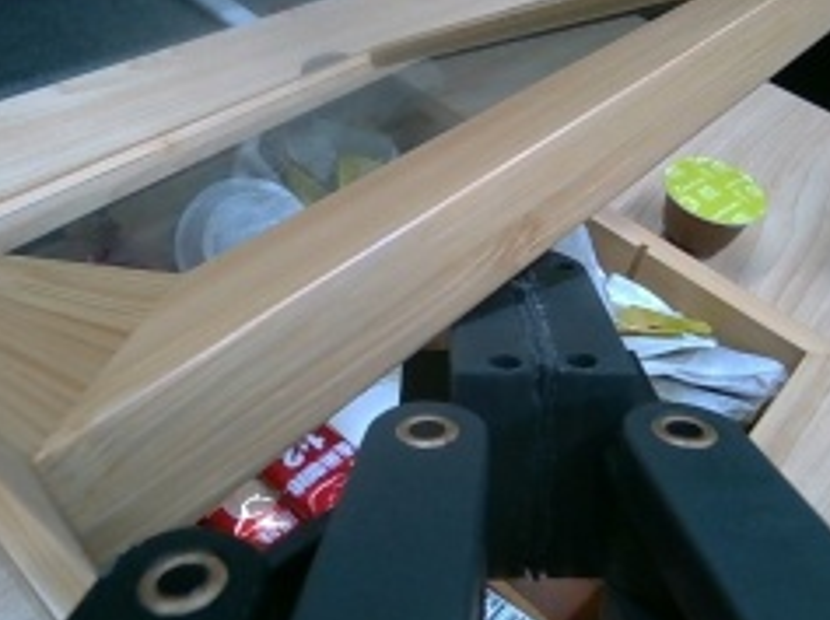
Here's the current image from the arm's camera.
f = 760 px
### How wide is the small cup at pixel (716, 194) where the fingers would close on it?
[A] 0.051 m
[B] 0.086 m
A

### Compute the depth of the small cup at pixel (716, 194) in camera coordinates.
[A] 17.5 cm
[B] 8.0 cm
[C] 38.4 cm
C

